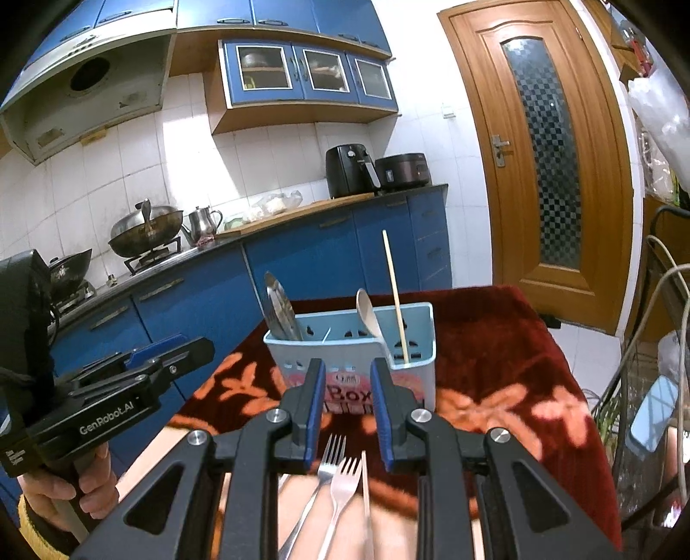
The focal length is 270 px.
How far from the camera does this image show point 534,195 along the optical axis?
1.044 meters

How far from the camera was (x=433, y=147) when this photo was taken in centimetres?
135.1

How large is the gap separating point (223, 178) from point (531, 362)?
1.360 meters

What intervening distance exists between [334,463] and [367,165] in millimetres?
1261

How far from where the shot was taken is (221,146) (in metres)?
1.053

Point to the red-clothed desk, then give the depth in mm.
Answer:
[496,340], 350 mm

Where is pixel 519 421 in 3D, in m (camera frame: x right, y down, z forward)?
(0.187, 0.132, 0.218)

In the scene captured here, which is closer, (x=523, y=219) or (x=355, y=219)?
(x=355, y=219)

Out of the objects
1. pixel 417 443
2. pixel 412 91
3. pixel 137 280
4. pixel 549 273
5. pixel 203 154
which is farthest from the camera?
pixel 412 91

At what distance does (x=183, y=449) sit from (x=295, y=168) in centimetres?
151.9

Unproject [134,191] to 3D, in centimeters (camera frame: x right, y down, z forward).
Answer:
(-94.8, -48.4, 82.8)

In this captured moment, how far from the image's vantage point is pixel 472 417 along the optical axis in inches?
9.74

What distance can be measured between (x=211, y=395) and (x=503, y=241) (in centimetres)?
153.4

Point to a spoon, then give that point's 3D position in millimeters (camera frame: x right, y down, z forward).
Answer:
[367,312], at (24, 15, 293)

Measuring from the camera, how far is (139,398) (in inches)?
3.66

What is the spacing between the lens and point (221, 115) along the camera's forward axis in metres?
0.844

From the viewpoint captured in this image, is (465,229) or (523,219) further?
(465,229)

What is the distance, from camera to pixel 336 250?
1010mm

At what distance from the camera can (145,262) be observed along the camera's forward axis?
73.7cm
